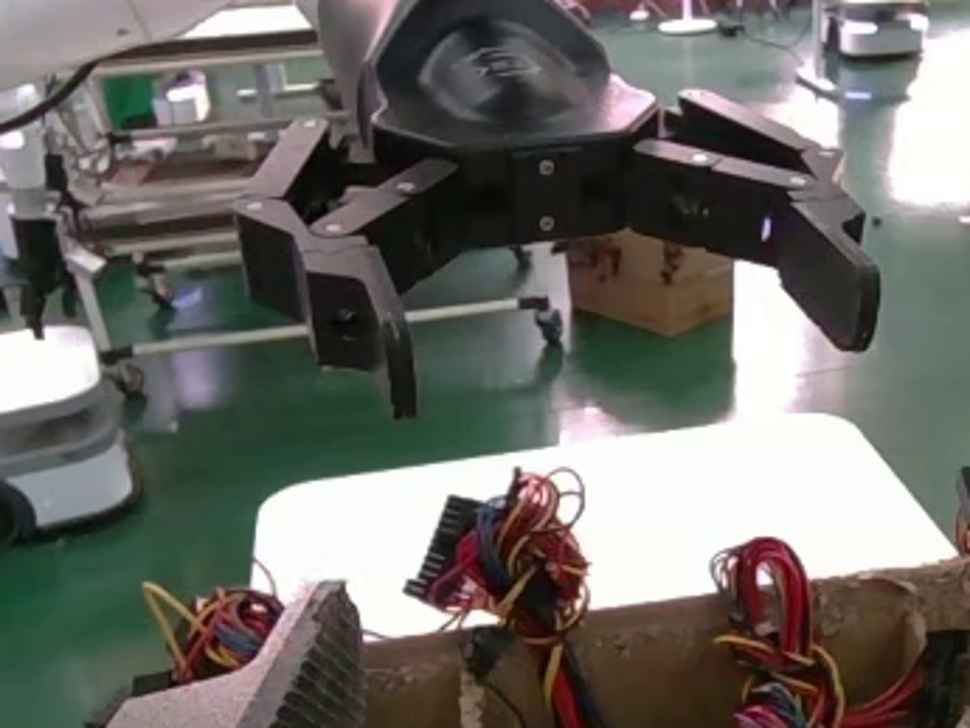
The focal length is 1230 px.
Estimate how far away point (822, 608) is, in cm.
51.8
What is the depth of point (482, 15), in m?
0.347
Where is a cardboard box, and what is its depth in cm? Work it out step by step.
Location: (656, 285)
Opposite edges: (570, 266), (731, 304)
Apparent size = √((731 - 570)² + (304 - 266)²) = 165 px
Actual size ≈ 41.8 cm
Distance from the camera = focal length × actual size / apparent size = 1230 × 41.8 / 165 = 311.6 cm
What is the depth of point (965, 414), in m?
2.737
